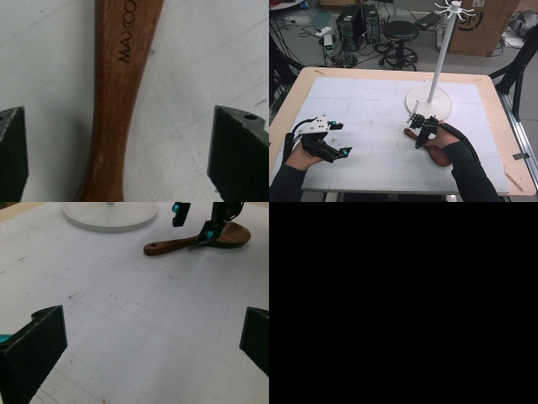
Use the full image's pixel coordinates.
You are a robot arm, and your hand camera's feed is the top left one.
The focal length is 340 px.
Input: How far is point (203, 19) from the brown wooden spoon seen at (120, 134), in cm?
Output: Approximately 4.9 cm.
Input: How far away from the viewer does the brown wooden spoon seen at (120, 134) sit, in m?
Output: Maybe 0.110 m.
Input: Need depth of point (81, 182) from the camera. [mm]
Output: The depth is 115 mm.
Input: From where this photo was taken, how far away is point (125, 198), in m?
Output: Its depth is about 0.128 m.
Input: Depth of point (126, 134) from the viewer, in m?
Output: I'd say 0.112 m.
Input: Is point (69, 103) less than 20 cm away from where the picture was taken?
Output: Yes
